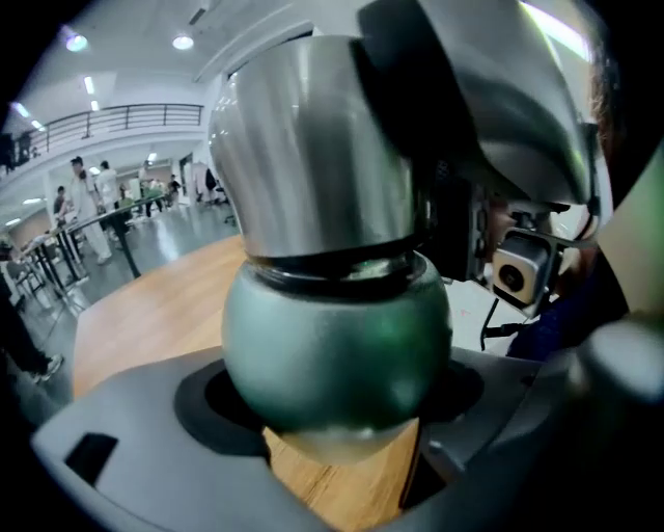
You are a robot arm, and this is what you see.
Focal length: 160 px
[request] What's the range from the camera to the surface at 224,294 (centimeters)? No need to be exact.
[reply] Approximately 29 cm.
